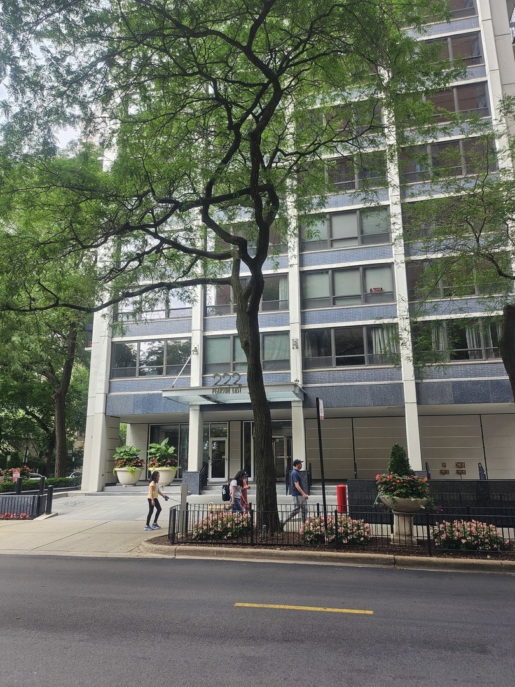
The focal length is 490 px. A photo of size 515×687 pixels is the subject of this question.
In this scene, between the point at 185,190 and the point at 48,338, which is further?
the point at 48,338

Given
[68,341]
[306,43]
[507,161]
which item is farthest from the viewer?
[68,341]

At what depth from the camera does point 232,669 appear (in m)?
4.55

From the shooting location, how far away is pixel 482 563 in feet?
29.1

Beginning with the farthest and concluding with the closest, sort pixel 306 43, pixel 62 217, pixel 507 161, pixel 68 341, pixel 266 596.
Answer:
pixel 68 341 > pixel 507 161 > pixel 62 217 > pixel 306 43 > pixel 266 596

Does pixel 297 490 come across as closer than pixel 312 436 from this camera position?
Yes

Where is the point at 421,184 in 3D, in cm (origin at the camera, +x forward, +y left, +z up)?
(2289, -760, 739)

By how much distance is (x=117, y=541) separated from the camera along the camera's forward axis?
11.9 m

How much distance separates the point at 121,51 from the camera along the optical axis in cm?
906

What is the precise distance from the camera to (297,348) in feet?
77.3

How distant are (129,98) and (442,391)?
17358 millimetres

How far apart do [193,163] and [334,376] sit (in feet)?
45.1

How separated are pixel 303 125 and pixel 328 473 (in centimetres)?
1873

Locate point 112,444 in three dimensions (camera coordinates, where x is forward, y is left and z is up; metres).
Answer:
(26.95, 7.94, -5.51)

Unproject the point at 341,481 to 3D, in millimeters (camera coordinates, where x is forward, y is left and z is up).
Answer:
(26078, -4453, -7276)

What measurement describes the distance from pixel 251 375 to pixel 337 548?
4.25 m

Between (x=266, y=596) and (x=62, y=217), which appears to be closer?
(x=266, y=596)

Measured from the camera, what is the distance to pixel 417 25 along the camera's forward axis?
999cm

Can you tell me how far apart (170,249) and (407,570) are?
11.1 metres

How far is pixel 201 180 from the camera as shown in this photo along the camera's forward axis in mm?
12969

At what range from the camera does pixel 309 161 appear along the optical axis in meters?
15.9

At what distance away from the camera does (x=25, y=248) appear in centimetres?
1207

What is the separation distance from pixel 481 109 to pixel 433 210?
528 inches
